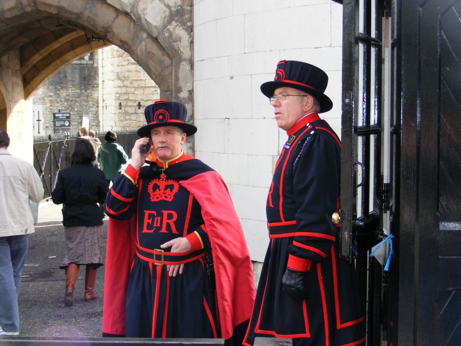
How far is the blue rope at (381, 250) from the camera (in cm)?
219.1
